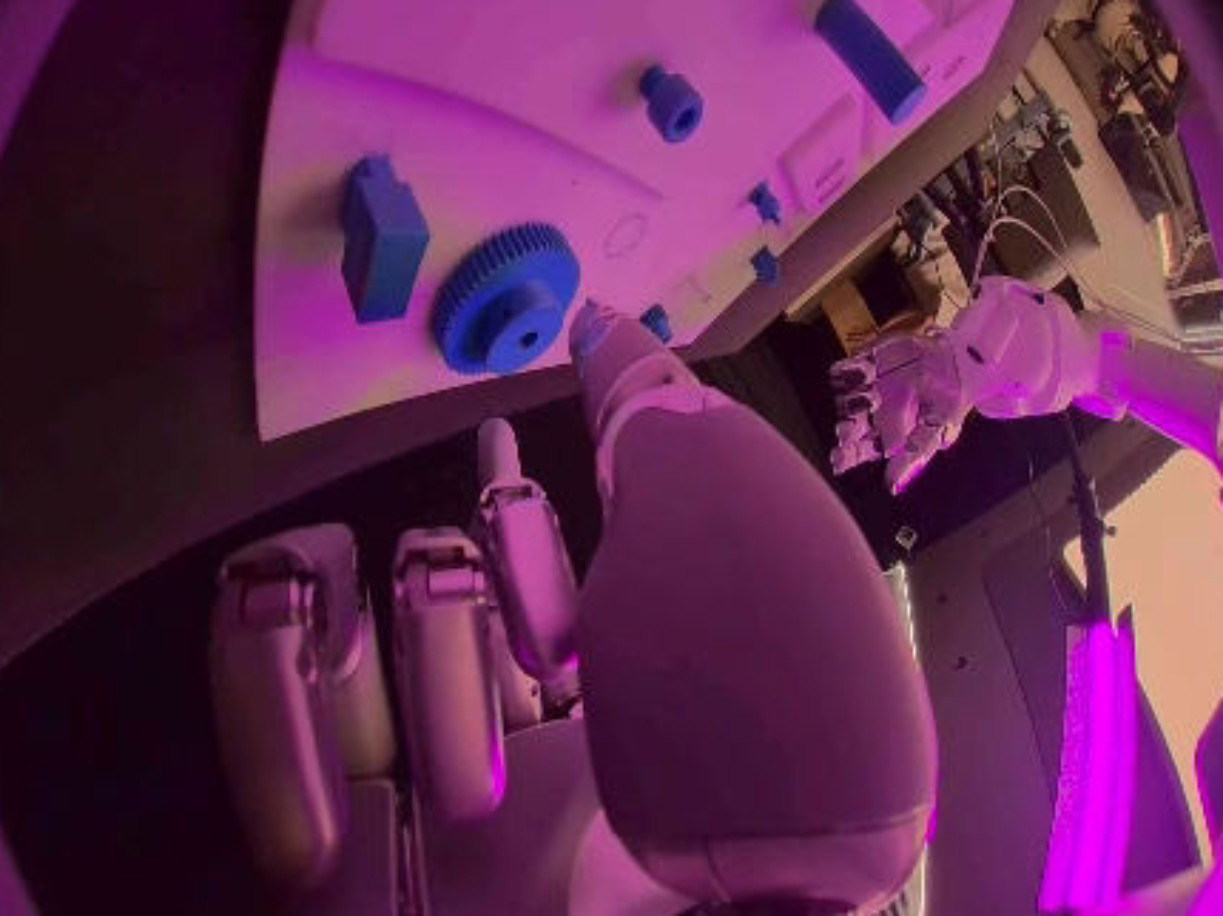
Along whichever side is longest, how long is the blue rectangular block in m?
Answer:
Probably 0.033 meters.
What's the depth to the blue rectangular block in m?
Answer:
Somewhere near 0.061 meters.
